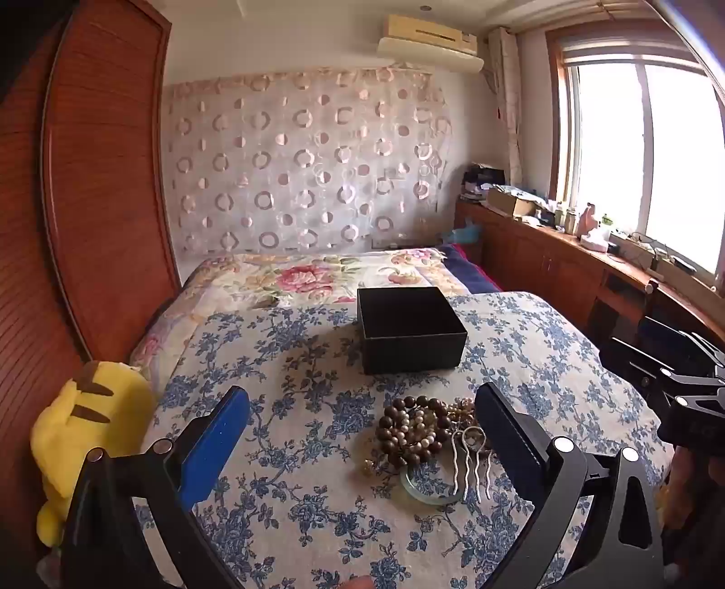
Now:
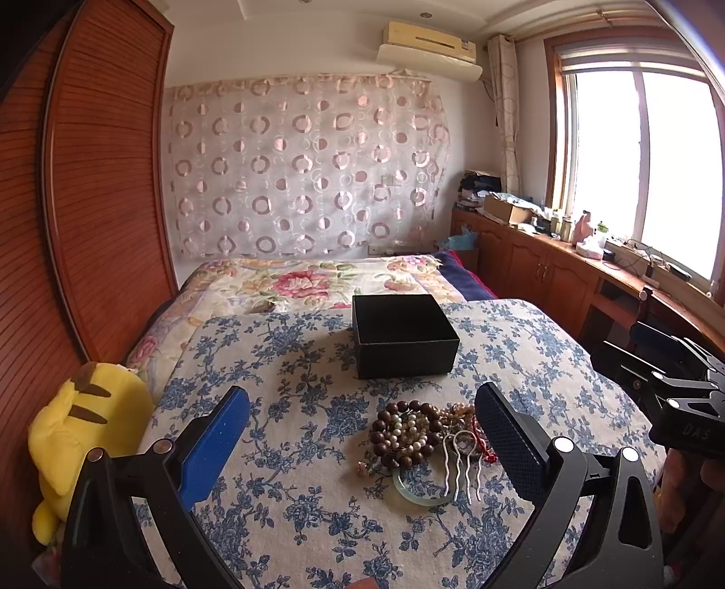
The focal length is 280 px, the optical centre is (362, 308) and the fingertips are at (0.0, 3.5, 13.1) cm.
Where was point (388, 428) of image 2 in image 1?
[395, 425]
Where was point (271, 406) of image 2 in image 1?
[275, 403]
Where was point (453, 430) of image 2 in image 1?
[462, 426]
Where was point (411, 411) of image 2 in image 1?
[418, 406]
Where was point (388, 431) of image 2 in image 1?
[395, 428]
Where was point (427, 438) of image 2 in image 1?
[435, 434]
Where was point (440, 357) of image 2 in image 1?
[447, 351]
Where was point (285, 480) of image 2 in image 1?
[289, 479]
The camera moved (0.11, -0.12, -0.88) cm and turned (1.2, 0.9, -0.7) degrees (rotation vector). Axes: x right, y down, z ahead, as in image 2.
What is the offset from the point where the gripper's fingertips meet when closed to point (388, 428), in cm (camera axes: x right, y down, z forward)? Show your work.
Same point in image 1: (395, 425)
Lens distortion: small
Corrected for the turn = (395, 425) rotated by (-1.2, -0.9, 0.7) degrees = (389, 432)
Parallax in y = 432 - 428 = 4 px, too small to triangulate
Estimated depth: about 27.1 cm
Right of the camera: about 2.7 cm
Down from the camera: about 12.5 cm
From the fingertips = (right, down, depth) - fingertips = (2.7, 12.5, 27.1) - (0.0, 3.5, 13.1) = (2.7, 9.0, 14.0) cm
Between the fingers? no
